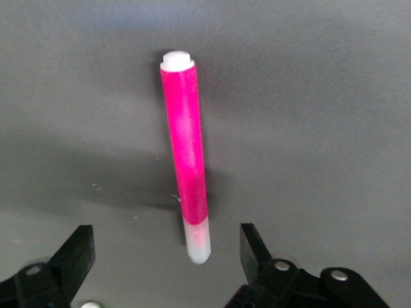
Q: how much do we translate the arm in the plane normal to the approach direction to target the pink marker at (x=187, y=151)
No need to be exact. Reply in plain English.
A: Translate 1 cm right and 6 cm up.
